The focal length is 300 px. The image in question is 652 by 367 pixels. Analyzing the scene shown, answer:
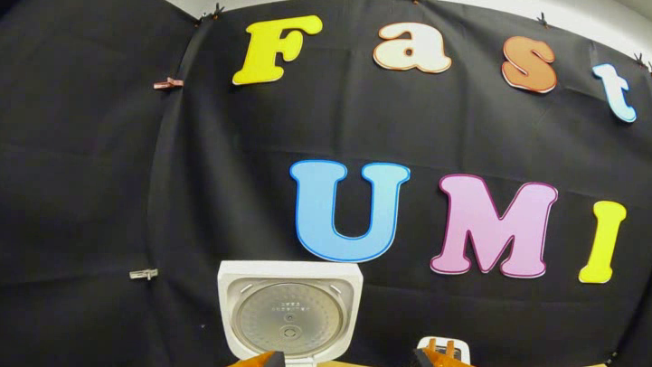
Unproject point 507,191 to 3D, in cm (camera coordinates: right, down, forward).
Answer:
(49.3, 0.8, 67.8)

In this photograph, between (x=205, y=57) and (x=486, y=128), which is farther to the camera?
(x=205, y=57)

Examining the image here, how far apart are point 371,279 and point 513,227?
436 millimetres

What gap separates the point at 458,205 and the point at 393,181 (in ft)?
0.632

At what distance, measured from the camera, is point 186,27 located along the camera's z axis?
36.68 inches

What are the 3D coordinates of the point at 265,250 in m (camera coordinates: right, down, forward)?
(-0.185, 0.226, 0.833)

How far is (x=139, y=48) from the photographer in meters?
0.747

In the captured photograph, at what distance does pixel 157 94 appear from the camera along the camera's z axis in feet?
2.871

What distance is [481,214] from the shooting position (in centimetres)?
69.1

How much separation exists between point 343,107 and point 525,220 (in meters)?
0.637

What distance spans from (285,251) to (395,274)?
0.329 metres

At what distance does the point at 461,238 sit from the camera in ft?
2.300

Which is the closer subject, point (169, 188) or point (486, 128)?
point (486, 128)

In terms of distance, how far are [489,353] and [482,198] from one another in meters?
0.544

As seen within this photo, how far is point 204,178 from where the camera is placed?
34.67 inches

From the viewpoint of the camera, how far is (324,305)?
0.448 m

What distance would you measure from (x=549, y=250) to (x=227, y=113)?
3.617ft

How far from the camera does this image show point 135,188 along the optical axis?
32.01 inches

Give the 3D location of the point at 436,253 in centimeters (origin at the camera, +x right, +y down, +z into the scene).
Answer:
(30.0, 21.1, 72.2)

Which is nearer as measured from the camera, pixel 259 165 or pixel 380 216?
pixel 380 216

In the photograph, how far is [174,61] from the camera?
3.020ft
